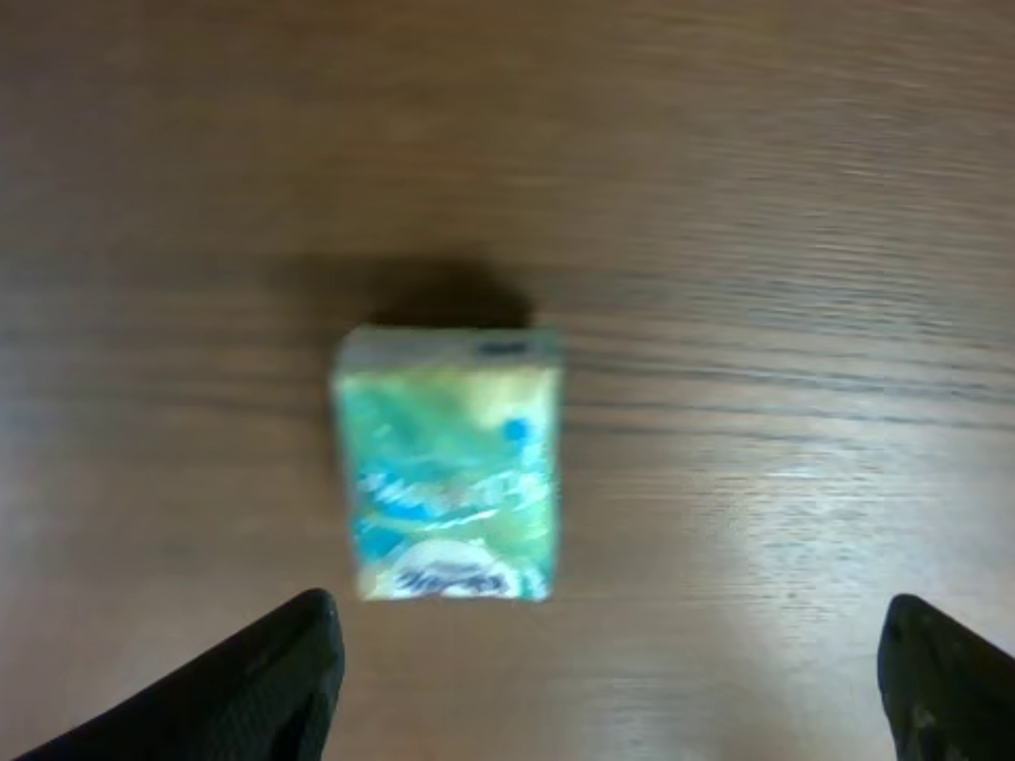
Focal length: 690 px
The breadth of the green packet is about 50 mm.
